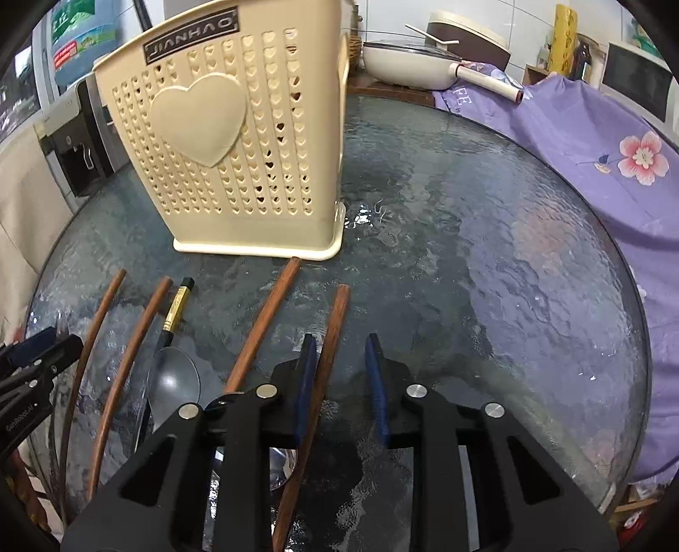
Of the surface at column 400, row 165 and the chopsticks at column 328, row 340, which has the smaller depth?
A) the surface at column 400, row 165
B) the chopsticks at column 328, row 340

B)

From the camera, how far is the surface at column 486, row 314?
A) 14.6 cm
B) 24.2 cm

A)

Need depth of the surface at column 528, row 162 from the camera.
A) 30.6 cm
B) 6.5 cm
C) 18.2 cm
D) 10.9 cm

A)

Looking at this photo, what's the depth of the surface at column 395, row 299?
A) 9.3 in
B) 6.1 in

B)

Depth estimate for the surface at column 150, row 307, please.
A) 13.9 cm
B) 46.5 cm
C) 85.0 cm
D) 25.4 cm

A)

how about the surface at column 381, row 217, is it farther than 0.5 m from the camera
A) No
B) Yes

A)

